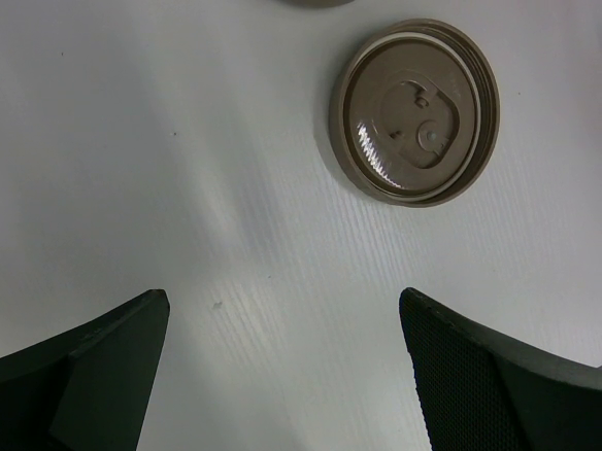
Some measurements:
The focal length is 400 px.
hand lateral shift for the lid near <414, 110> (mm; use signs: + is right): +88
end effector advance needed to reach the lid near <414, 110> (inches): 6.3
